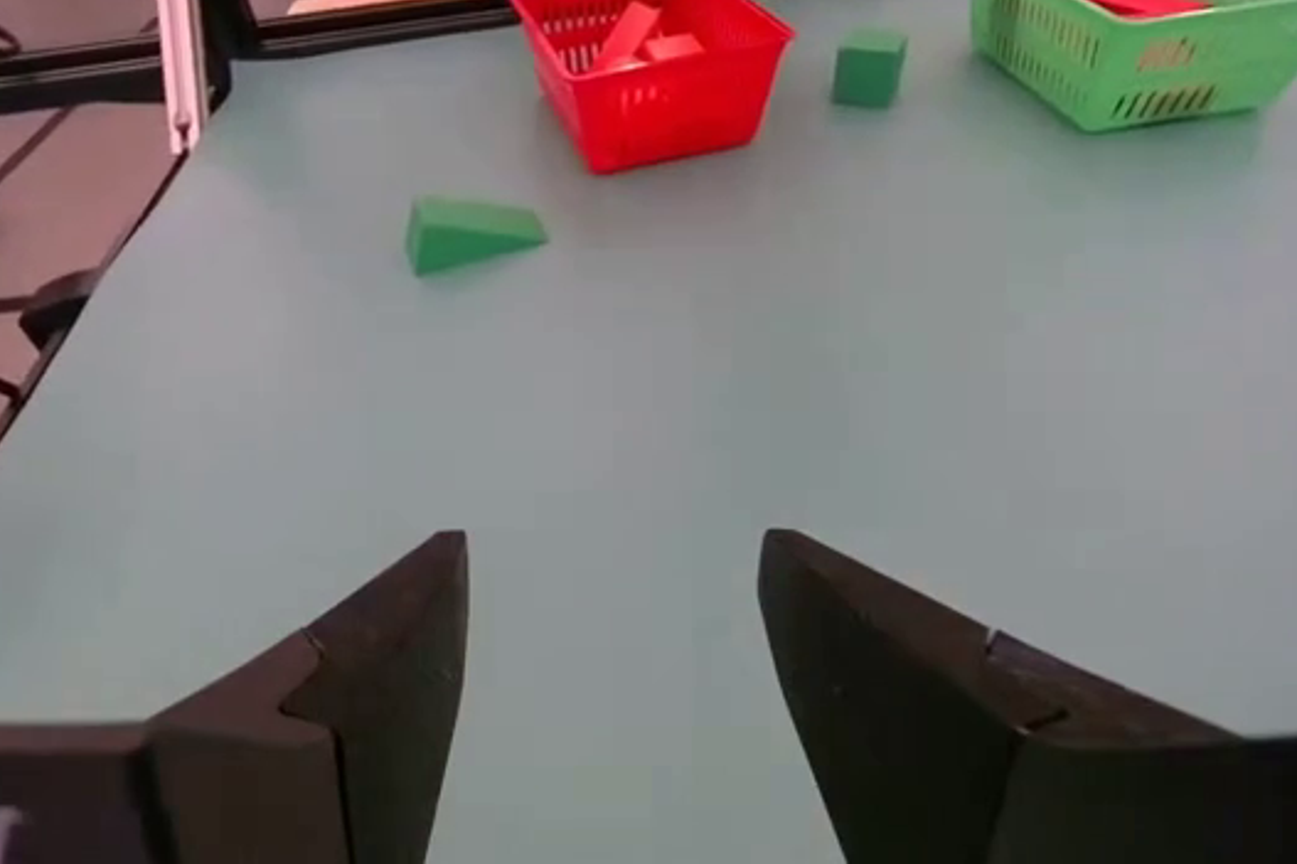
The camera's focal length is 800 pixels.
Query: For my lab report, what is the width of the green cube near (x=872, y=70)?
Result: 3.2 cm
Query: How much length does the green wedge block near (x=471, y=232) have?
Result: 6.0 cm
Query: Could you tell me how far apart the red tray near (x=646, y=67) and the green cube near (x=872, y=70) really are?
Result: 13.6 cm
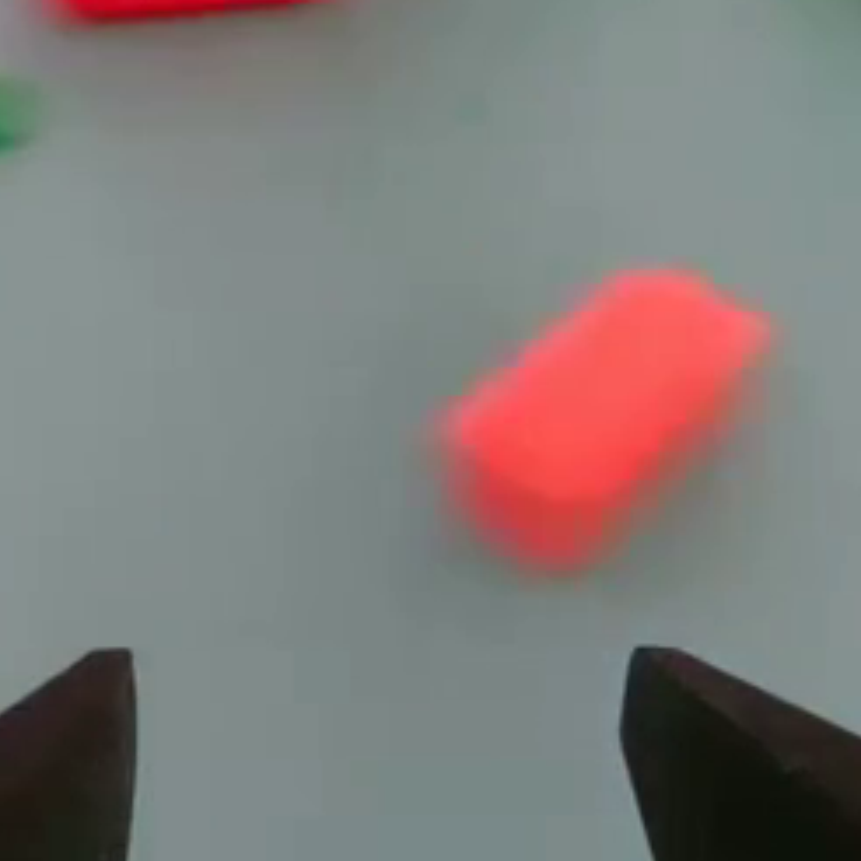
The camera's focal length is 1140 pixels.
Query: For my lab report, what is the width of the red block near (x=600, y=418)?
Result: 4.2 cm
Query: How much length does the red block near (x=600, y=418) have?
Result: 7.0 cm
